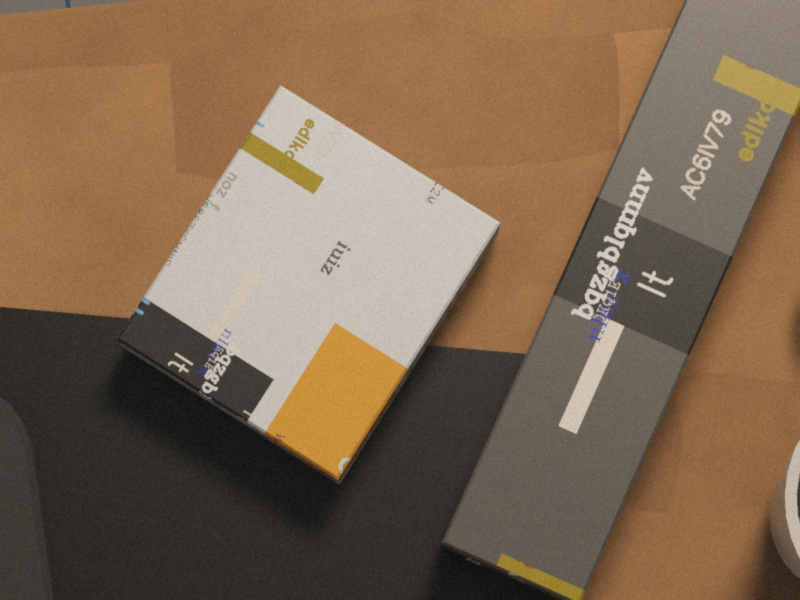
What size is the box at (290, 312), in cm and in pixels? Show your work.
Actual size ≈ 8.8 cm
Edge pixels: (227, 412), (390, 154)
Size in the image = √((390 - 227)² + (412 - 154)²) = 305 px
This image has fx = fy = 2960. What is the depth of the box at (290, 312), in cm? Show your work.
Distance = focal length · actual size / size in the image = 2960 · 8.8 / 305 = 85.4 cm
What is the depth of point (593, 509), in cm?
82.8
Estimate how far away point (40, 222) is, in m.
0.879
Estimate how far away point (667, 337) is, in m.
0.834
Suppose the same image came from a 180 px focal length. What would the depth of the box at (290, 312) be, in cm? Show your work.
Distance = focal length · actual size / size in the image = 180 · 8.8 / 305 = 5.2 cm
